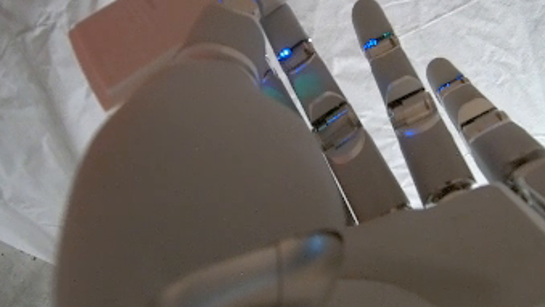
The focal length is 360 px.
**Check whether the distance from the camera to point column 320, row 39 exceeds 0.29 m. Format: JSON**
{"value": true}

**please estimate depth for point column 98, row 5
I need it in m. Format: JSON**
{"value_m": 0.587}

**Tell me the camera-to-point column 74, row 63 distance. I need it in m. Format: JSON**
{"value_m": 0.649}

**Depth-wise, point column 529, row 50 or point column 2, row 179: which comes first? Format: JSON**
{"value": "point column 529, row 50"}

